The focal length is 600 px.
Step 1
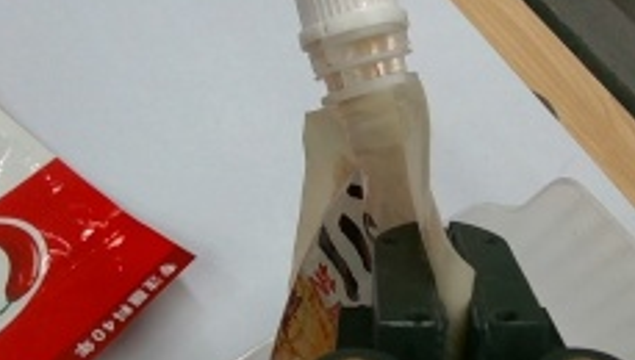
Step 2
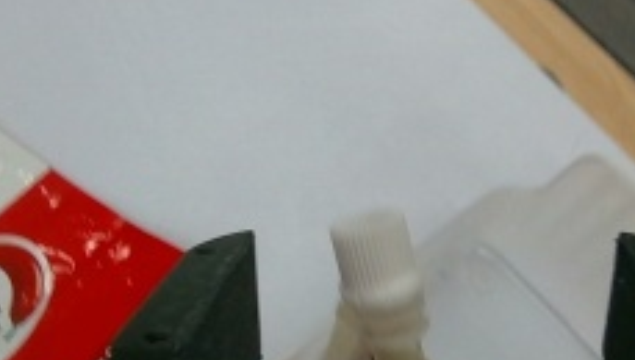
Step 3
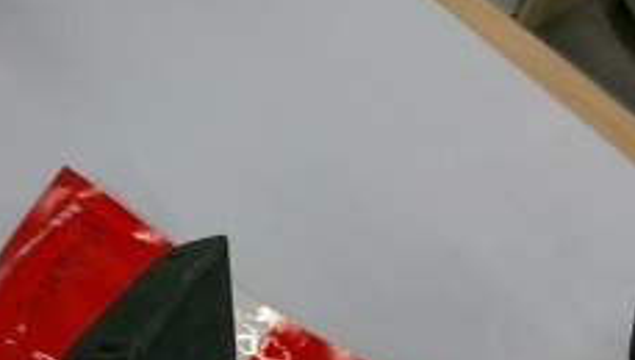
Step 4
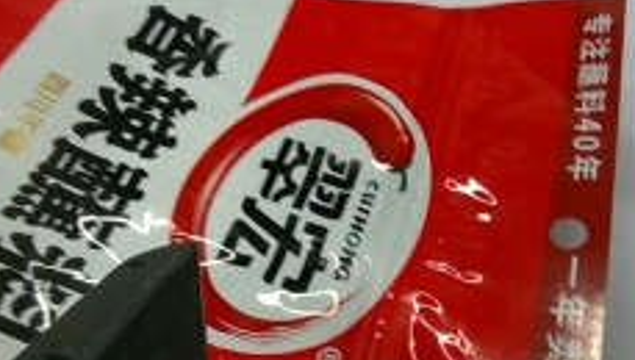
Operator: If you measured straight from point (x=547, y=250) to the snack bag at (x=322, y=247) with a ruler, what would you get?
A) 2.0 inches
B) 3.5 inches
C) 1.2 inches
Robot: A
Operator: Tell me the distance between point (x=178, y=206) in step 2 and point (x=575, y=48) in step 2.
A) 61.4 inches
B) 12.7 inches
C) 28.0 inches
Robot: B
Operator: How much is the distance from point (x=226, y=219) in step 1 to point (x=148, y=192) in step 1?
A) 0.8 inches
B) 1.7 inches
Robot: B
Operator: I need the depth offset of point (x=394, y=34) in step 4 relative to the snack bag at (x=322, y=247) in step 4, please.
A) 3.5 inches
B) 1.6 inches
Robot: B
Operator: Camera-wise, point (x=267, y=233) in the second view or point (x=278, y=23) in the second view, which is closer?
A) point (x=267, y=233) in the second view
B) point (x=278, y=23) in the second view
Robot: A
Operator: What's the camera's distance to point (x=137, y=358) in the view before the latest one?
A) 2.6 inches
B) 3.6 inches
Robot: A
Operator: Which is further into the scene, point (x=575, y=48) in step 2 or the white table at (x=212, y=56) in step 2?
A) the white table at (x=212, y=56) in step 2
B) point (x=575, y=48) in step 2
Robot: B
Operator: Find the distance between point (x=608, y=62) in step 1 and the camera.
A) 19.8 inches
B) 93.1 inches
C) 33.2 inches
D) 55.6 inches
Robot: D
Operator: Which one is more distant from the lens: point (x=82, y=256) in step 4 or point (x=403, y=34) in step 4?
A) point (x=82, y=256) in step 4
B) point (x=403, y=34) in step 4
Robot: B
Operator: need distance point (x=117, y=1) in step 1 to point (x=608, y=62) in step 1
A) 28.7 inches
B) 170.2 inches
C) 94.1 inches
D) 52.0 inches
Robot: D
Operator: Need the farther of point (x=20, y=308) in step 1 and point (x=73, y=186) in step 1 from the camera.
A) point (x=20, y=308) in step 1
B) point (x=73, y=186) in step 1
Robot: B
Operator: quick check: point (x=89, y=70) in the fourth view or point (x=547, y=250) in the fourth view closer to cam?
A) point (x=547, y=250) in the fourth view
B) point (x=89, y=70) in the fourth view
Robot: A
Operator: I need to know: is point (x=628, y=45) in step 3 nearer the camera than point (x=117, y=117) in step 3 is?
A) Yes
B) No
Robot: B
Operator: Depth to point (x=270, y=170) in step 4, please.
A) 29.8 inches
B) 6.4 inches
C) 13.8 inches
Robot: B
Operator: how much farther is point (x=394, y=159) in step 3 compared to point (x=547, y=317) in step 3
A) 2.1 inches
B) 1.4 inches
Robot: A
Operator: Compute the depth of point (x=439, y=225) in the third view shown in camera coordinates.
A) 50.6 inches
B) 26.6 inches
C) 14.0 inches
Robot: C
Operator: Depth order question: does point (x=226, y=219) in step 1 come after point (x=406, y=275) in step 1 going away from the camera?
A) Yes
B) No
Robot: A
